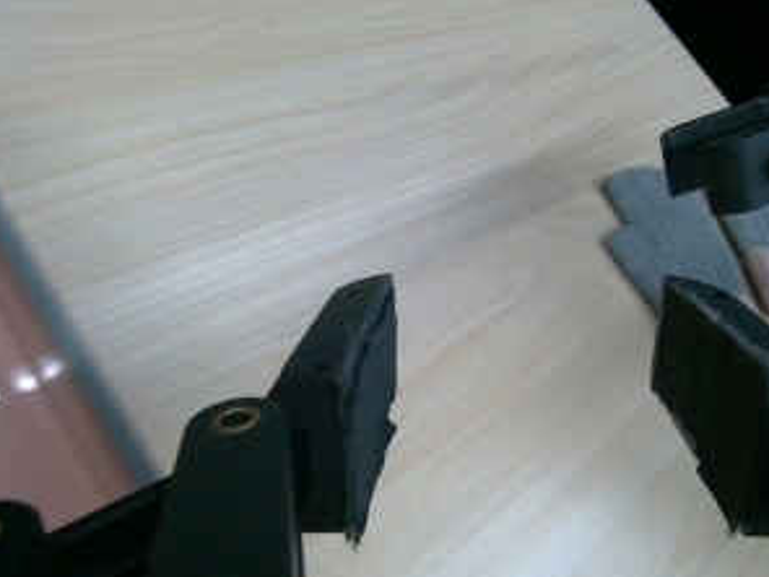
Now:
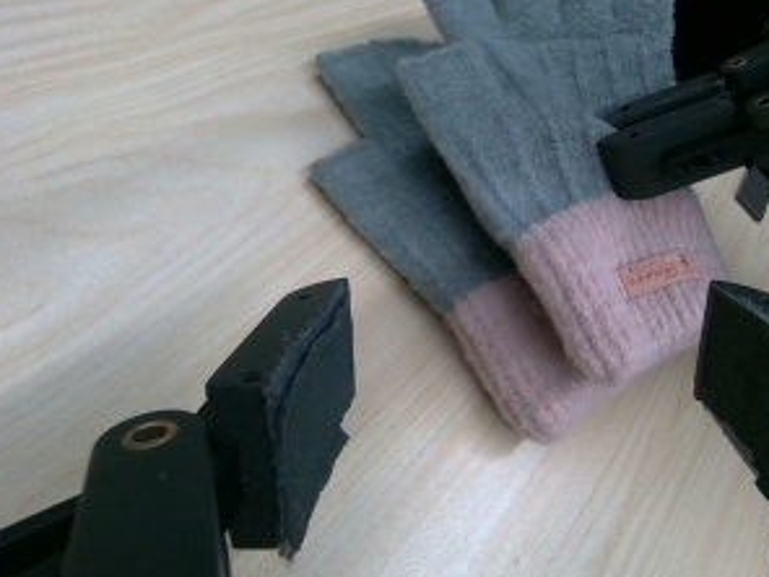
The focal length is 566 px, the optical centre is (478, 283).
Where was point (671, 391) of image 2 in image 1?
out of view
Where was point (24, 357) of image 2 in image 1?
[511, 310]
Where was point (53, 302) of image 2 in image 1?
[517, 289]
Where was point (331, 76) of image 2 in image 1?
[611, 188]
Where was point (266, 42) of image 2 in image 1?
[578, 168]
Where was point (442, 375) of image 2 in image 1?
hidden
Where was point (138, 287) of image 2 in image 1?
[543, 287]
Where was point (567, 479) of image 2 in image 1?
hidden
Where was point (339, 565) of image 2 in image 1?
[625, 427]
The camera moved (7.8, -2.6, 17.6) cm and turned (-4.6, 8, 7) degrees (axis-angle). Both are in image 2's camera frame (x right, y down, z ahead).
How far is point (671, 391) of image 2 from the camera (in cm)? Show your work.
In image 1: out of view, so can't triangulate
Depth ≈ 23.2 cm
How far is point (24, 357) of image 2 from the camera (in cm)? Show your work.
In image 1: (511, 310)
Lens distortion: small
Without the rotation = (511, 310) rotated by (4.6, -8, -7) degrees = (432, 265)
Disparity in x = 432 - 24 = 408 px
Pixels from centre = 432 - 478 = -46 px
Depth = (focal length × move right - pixels from centre × move ahead) / disparity = (566 × 7.8 - (-46) × 17.6) / 408 = (4414.8 - (-809.6)) / 408 = 5224.4 / 408 = 12.8 cm
